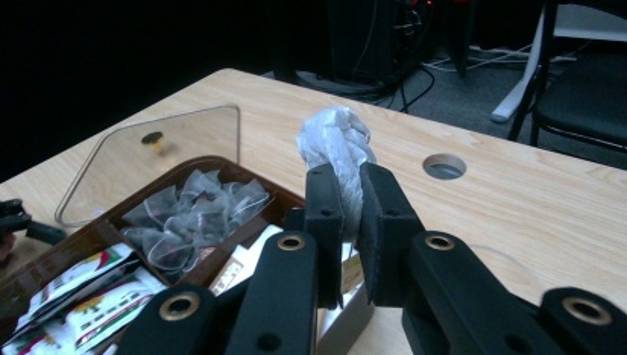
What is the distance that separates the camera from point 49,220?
0.430 m

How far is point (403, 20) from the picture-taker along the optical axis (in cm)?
173.2

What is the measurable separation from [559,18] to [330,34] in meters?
1.030

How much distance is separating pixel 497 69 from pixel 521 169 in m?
1.746

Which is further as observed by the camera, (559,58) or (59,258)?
(559,58)

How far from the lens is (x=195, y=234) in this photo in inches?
12.39

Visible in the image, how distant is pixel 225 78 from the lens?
0.708m

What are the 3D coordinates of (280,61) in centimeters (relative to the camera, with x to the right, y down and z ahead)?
(-17.4, -60.7, 172.2)

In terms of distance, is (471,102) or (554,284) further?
(471,102)

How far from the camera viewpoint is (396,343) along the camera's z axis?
0.253 meters

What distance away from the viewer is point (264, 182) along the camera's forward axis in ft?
1.074

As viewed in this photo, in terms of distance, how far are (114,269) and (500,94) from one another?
1.783 m

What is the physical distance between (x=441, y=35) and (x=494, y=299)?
7.420ft

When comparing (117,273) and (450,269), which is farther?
(117,273)

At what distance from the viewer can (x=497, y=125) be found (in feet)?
4.705

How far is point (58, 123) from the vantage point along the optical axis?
0.962 metres

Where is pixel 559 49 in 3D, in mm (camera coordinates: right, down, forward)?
(1331, -695, 1769)

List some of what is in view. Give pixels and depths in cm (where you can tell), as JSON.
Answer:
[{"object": "box", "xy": [222, 164], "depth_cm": 36.2}, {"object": "tea bag", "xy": [337, 143]}]
